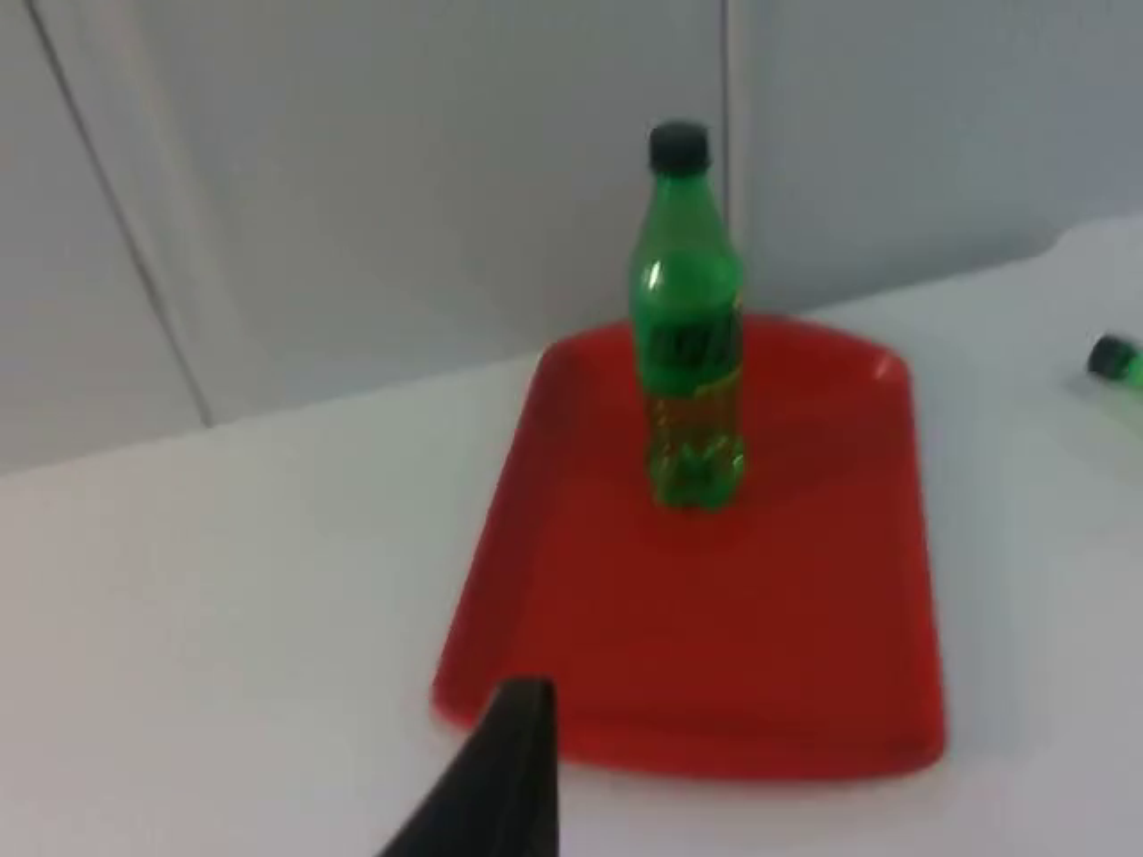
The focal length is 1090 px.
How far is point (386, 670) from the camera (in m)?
0.59
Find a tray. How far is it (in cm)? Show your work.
Location: (715, 663)
Endpoints: (477, 547), (926, 547)
Apparent span = 926 - 477 = 449 px
True span ≈ 25.4 cm
Depth = focal length · true span / apparent span = 1090 · 25.4 / 449 = 61.7 cm
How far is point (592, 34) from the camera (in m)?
0.68
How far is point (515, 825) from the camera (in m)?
0.09
